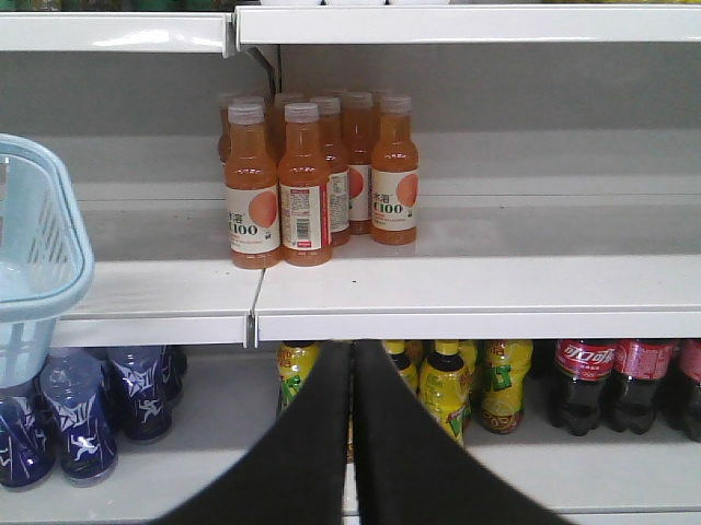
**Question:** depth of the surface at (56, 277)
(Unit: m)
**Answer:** Close to 0.453 m.

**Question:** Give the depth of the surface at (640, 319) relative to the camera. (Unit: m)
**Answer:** The camera is 0.586 m from the surface at (640, 319).

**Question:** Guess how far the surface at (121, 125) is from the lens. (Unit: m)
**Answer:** Estimated at 0.839 m.

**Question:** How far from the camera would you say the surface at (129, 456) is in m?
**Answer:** Roughly 0.791 m from the viewpoint.

